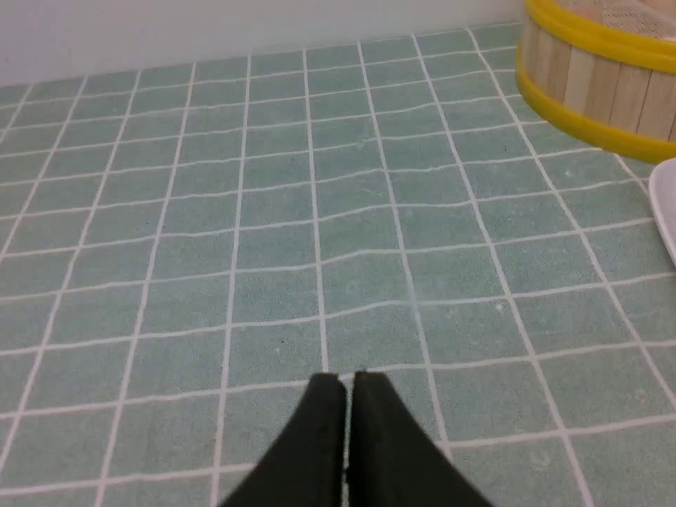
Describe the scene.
A checked cloth covers a flat surface, most of which is empty. A round container with slatted sides and yellow bands sits at the top right, with the edge of a pale object below it. Dark gripper fingers reach in from the bottom.
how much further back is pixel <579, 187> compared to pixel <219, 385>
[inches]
3.3
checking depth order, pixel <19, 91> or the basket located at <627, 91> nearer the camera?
basket located at <627, 91>
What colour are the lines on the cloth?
The lines are white.
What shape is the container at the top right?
It looks round, with a curved side and rim.
